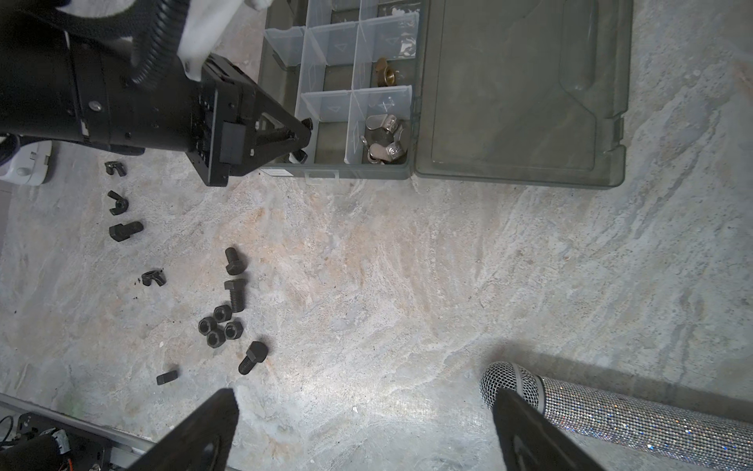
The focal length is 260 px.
For alignment with the glittery microphone at (660,424), the direction of travel is right.
The glittery microphone at (660,424) lies ahead of the gripper tips, along the gripper axis, by 7 cm.
